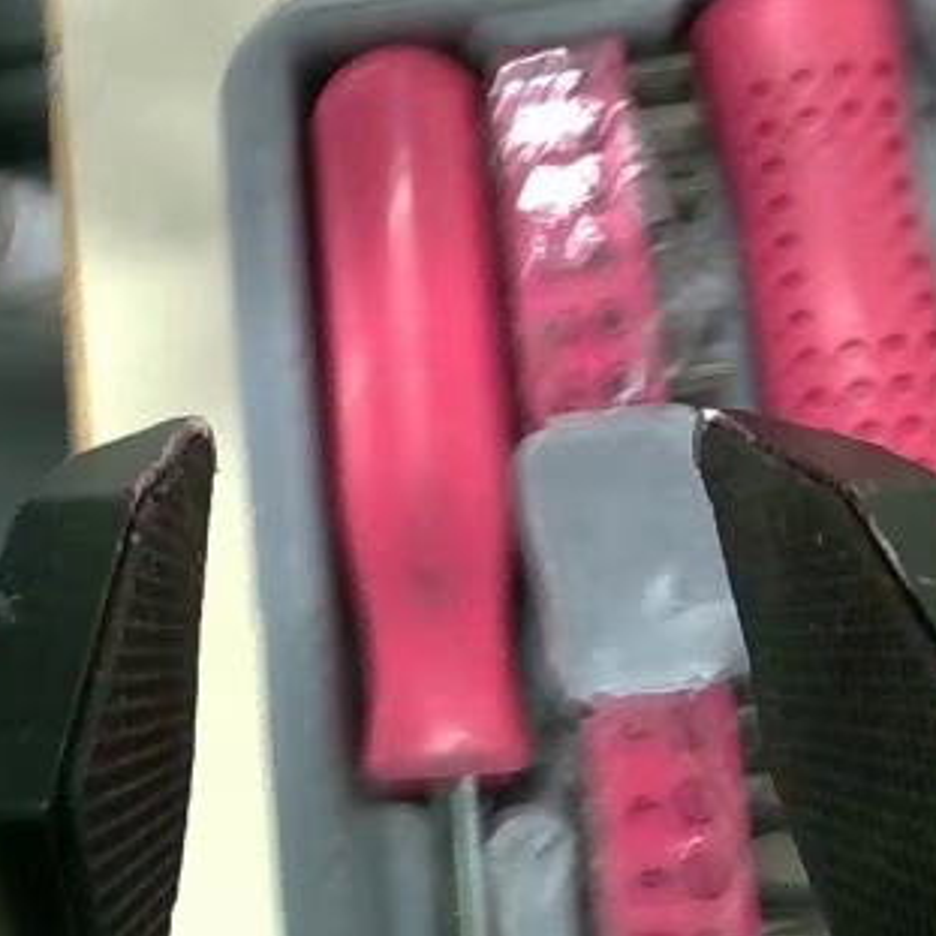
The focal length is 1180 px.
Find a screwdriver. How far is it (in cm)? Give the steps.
Position in the image: (401, 185)
Edges: (346, 569), (511, 558)
Size in pixels = √((511 - 346)² + (569 - 558)²) = 165 px
Actual size ≈ 2.0 cm
Distance = focal length · actual size / size in pixels = 1180 · 2.0 / 165 = 14.3 cm
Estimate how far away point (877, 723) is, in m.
0.069
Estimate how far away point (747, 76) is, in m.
0.144
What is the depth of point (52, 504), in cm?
7.7
